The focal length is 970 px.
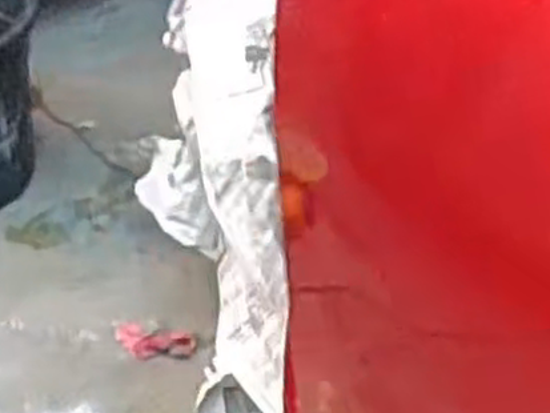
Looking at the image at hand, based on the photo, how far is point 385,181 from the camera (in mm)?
461

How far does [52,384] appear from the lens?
44.44 inches

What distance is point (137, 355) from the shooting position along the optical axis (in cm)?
114.9

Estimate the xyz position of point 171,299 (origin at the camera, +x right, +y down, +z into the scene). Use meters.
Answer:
(-0.134, 0.118, 1.228)

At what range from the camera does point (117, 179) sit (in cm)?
144.8

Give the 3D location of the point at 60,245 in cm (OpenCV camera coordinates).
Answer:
(-29.8, 5.4, 132.0)

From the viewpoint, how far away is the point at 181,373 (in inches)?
44.72

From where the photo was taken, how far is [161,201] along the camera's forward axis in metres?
1.125

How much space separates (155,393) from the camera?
1121mm

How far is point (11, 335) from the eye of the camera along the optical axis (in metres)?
1.183

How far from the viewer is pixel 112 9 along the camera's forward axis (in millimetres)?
1708
